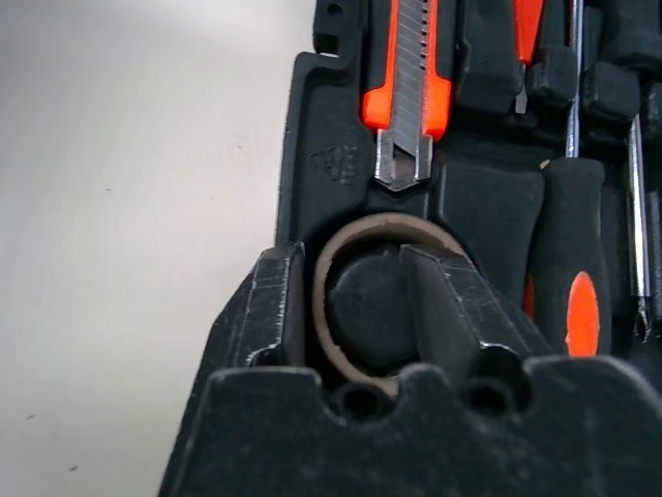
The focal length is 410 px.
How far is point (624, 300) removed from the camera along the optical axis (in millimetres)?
125

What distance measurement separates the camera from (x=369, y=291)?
110mm

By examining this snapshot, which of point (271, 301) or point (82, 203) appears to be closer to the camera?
point (271, 301)

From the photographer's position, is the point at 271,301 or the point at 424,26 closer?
the point at 271,301

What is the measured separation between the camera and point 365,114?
0.12m

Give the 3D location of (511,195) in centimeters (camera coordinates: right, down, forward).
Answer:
(5.5, -1.4, 12.1)

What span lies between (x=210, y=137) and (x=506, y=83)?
97mm

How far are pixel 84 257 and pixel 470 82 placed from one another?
13.1 cm

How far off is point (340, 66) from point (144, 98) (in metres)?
0.07

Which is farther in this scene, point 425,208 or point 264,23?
point 264,23

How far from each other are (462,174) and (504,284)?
0.03 metres

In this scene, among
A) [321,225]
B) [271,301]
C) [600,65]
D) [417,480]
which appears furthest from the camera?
[600,65]

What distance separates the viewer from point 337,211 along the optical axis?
0.376 feet

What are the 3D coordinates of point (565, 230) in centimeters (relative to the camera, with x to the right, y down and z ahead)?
(6.9, -0.4, 11.8)

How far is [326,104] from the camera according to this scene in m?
0.12

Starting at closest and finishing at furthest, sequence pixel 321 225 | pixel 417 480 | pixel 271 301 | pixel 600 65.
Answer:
pixel 417 480, pixel 271 301, pixel 321 225, pixel 600 65

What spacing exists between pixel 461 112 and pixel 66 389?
14.5 centimetres

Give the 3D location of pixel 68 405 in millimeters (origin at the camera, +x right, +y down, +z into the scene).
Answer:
(-72, 45, 112)

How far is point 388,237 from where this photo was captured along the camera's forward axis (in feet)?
0.38

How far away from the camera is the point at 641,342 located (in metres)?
0.12

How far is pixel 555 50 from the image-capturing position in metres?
0.13

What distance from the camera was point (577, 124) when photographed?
135 millimetres
